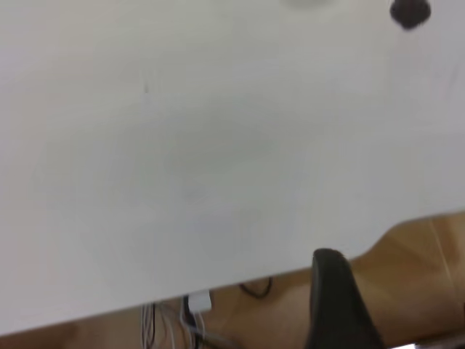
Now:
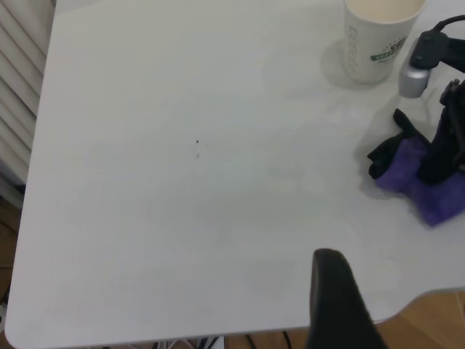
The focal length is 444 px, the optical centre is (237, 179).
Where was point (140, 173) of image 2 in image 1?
[91, 131]
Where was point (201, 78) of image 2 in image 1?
[143, 13]
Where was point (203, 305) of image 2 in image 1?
[178, 263]
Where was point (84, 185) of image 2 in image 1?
[31, 150]
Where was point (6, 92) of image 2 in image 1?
out of view
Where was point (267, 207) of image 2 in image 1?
[231, 154]
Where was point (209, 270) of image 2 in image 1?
[179, 226]
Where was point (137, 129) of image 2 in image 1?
[79, 80]
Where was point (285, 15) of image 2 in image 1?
out of view
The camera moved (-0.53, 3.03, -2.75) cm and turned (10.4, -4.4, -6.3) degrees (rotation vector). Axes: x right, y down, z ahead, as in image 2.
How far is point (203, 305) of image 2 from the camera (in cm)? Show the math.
Match in image 1: (178, 263)
Lens distortion: small
Corrected for the turn = (178, 263) rotated by (-10.4, 4.4, 6.3) degrees = (197, 344)
Disparity in y = 344 - 305 = 39 px
Pixels from centre = 344 - 179 = 165 px
Depth = (focal length * move down - pixels from centre * move ahead) / disparity = (444 * 3.03 - 165 * (-2.75)) / 39 = (1345.32 - (-453.75)) / 39 = 1799.07 / 39 = 46.1 cm
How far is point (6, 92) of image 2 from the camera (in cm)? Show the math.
Match in image 1: out of view, so can't triangulate
Estimated depth: about 78.9 cm
